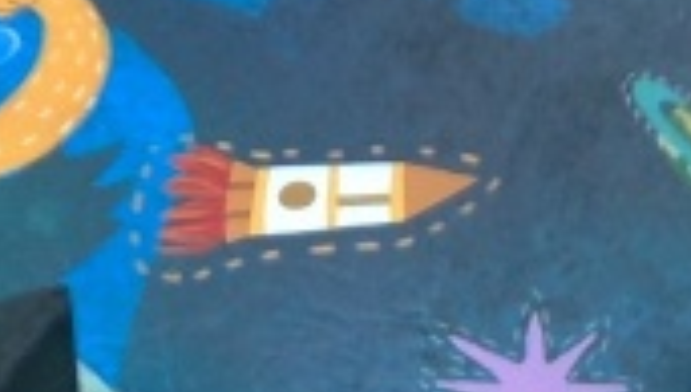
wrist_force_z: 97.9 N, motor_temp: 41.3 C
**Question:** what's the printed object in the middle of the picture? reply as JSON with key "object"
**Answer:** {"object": "rocket"}

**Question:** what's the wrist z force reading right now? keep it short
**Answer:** 97.9 N

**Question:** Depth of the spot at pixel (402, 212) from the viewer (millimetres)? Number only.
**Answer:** 121

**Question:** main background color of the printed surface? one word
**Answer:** Blue

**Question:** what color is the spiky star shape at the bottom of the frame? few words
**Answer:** light purple

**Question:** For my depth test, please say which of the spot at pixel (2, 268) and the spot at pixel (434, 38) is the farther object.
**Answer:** spot at pixel (434, 38)

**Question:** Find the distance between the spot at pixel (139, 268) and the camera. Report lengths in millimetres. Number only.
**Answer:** 116

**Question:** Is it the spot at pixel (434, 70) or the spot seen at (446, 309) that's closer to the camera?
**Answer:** spot seen at (446, 309)

